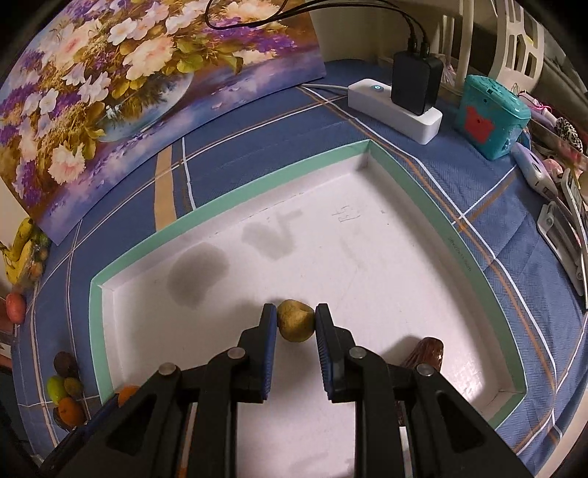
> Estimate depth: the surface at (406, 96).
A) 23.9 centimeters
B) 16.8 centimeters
B) 16.8 centimeters
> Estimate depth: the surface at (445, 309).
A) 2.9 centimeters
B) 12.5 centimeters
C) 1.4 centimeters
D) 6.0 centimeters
B) 12.5 centimeters
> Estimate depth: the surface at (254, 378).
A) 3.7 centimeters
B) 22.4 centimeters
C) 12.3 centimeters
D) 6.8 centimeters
D) 6.8 centimeters
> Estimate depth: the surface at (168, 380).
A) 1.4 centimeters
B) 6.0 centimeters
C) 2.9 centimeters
B) 6.0 centimeters
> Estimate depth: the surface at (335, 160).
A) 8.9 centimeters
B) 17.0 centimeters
B) 17.0 centimeters
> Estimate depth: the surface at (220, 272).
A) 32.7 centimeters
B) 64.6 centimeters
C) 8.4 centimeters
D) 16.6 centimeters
D) 16.6 centimeters
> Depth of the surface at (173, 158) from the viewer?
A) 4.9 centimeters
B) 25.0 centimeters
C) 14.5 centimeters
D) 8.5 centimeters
B) 25.0 centimeters
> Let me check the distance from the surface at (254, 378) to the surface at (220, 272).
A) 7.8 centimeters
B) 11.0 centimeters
B) 11.0 centimeters
